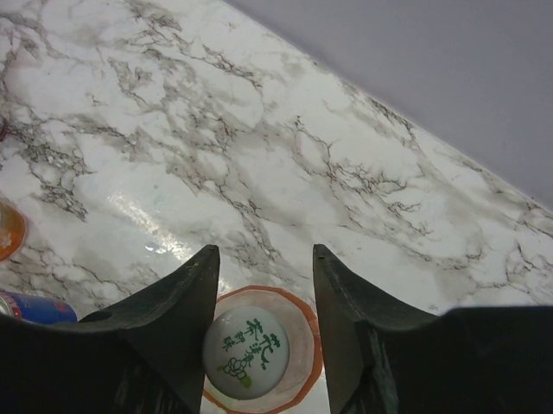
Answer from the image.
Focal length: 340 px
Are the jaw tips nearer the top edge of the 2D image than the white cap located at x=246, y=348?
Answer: Yes
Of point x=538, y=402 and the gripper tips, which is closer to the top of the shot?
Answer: The gripper tips
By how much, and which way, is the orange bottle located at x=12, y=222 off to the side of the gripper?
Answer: Left: 25.5 centimeters
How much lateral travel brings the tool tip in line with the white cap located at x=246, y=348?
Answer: Left: 0.4 centimeters
